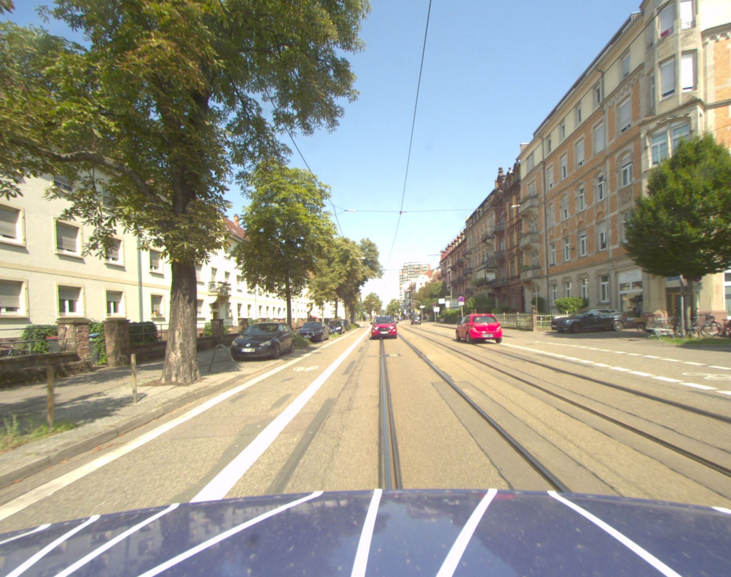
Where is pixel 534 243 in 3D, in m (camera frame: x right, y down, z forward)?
(17.80, -4.66, 35.39)

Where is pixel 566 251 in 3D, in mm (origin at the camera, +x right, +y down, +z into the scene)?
(18634, -3338, 30948)

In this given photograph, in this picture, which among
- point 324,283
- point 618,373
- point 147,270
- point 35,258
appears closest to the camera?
point 618,373

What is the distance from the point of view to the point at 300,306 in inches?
2508

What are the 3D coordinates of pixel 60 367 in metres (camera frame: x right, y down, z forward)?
(-8.45, 2.21, 9.58)

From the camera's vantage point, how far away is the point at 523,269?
37340 mm

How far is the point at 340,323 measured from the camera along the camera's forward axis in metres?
35.9

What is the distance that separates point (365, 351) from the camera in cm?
1606

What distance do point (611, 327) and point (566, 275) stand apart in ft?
35.8

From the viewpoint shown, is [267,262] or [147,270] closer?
[267,262]

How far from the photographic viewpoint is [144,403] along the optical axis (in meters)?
6.67

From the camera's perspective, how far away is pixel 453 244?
258 ft

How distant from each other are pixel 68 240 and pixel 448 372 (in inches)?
757

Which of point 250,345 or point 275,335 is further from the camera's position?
point 275,335

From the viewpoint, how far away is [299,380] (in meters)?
9.11

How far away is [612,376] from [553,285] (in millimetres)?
28719

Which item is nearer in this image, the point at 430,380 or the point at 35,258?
the point at 430,380

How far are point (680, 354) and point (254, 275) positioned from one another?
19534 mm

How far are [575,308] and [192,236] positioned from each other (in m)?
25.2

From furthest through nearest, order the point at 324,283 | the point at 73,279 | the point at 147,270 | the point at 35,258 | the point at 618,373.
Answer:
the point at 324,283 > the point at 147,270 > the point at 73,279 > the point at 35,258 > the point at 618,373

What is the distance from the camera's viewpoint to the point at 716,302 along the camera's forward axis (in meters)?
18.1

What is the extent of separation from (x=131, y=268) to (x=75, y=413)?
17.6m

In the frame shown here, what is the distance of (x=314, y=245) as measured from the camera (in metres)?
17.8
